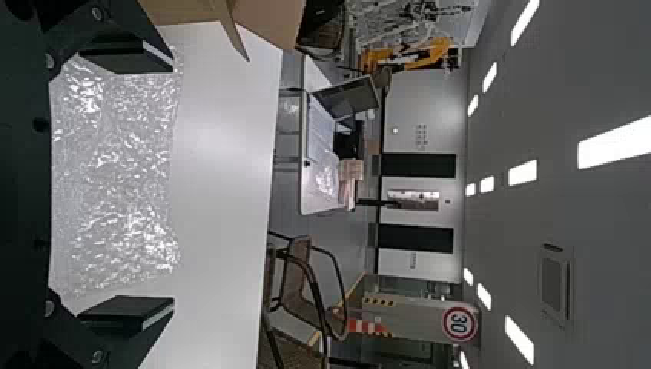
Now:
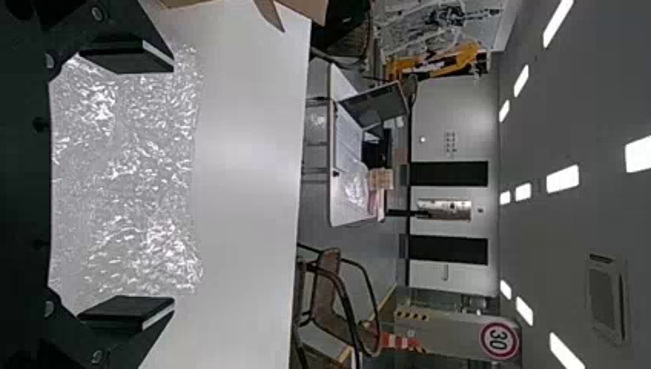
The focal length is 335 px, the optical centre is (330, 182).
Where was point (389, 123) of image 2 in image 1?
[360, 115]
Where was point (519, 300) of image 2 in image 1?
[480, 286]
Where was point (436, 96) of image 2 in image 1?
[409, 88]
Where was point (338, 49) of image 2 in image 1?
[313, 40]
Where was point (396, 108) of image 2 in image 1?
[368, 101]
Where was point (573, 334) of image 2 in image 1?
[525, 317]
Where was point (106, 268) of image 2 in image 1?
[92, 248]
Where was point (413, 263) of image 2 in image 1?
[382, 251]
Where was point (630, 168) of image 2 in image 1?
[581, 165]
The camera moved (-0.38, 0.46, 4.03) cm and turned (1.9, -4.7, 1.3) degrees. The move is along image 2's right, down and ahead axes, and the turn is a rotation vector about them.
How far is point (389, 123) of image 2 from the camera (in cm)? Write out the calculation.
In image 1: (360, 115)
Lens distortion: small
With the camera's turn undone = (360, 115) rotated by (-1.9, 4.7, -1.3) degrees = (386, 125)
Disparity in x = 386 - 389 = -3 px, too small to triangulate
Depth by eye ≈ 161.3 cm
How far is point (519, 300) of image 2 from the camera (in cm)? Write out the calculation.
In image 1: (480, 286)
Lens distortion: small
With the camera's turn undone = (480, 286) rotated by (-1.9, 4.7, -1.3) degrees = (519, 299)
Disparity in y = 299 - 300 = -1 px, too small to triangulate
Depth by eye ≈ 711.5 cm
